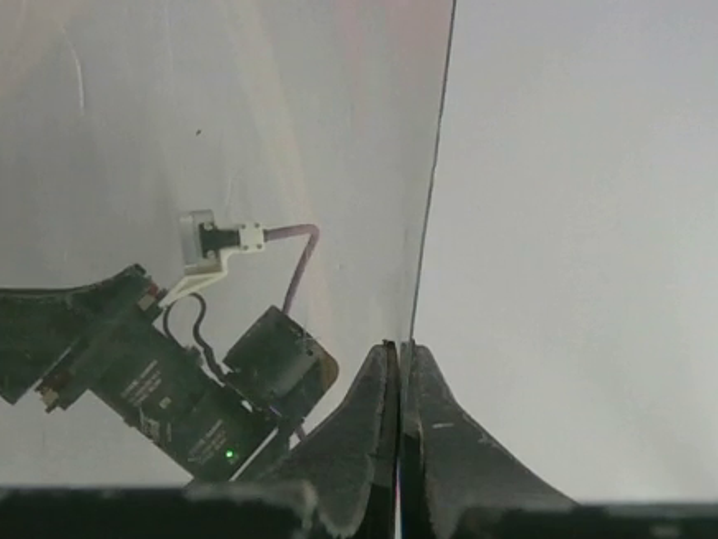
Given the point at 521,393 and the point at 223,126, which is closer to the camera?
the point at 223,126

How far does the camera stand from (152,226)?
61.8 cm

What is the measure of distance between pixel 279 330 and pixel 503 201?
272mm

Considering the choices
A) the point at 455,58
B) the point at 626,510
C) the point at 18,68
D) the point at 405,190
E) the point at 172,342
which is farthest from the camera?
the point at 405,190

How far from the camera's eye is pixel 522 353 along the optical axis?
2.391 ft

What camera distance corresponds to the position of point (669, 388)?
77.4 centimetres

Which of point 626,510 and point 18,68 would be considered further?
point 18,68

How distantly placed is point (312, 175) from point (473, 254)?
0.566ft

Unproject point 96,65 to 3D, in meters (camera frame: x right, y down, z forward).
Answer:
(-0.201, -0.157, 0.563)

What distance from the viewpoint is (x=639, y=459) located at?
0.804 metres

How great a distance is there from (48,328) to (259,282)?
0.243 metres

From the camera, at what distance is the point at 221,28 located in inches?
22.25

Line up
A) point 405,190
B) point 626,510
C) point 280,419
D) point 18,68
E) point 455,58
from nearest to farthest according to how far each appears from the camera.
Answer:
1. point 626,510
2. point 280,419
3. point 18,68
4. point 455,58
5. point 405,190

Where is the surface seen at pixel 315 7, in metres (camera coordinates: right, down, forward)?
(-0.034, -0.207, 0.568)

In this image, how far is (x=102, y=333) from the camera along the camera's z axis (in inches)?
17.12

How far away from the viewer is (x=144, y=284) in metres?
0.441

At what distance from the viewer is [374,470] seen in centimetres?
8.4

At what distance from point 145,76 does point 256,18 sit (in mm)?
97

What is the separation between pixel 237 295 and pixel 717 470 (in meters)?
0.611

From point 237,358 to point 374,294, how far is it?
0.212 meters

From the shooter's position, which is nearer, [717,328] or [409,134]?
[409,134]

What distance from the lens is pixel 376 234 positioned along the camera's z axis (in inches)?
25.67

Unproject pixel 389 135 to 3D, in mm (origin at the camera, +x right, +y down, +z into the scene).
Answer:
(27, -115, 618)
